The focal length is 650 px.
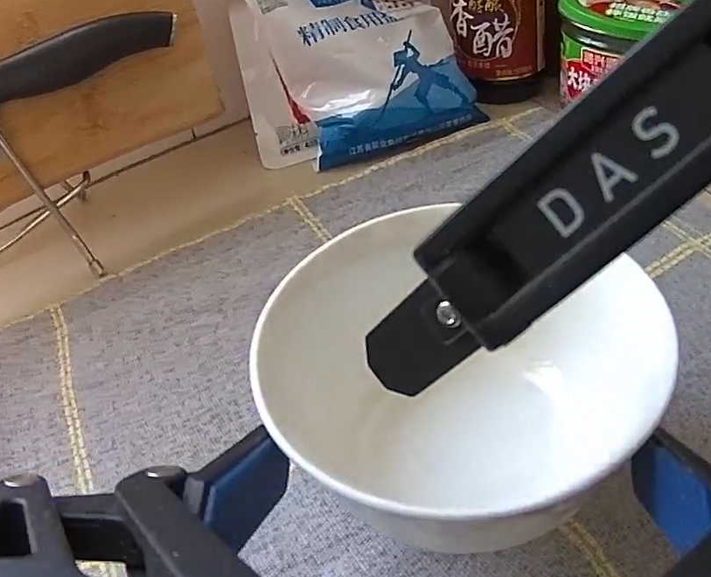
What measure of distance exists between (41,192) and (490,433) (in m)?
0.271

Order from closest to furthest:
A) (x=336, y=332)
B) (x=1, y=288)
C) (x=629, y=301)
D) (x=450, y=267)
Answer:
1. (x=450, y=267)
2. (x=629, y=301)
3. (x=336, y=332)
4. (x=1, y=288)

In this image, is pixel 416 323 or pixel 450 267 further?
pixel 416 323

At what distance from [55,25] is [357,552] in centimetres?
30.1

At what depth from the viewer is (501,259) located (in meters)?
0.086

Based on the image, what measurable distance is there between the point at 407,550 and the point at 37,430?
174 millimetres

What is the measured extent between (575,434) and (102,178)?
14.75 inches

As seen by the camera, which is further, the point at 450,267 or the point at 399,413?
the point at 399,413

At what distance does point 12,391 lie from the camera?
284 mm

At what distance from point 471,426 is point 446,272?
10.3 centimetres

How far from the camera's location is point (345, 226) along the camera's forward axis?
1.118 feet

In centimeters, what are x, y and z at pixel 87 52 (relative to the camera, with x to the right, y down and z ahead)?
(-14.3, -11.9, 30.2)

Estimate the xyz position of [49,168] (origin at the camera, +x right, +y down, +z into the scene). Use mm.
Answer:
(-169, -64, 325)

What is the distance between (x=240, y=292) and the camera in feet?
1.028

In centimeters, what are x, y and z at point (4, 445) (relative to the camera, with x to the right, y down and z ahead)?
(-16.0, 6.9, 25.7)

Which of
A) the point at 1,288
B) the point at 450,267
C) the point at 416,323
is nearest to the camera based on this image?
the point at 450,267

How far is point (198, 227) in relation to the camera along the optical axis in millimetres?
366

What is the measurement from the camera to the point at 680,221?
0.301m

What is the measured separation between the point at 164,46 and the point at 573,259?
30.3cm

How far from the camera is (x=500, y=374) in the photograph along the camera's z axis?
0.192 meters

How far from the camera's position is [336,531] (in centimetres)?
20.8

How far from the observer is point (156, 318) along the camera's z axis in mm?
308

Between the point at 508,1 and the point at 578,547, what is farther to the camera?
the point at 508,1
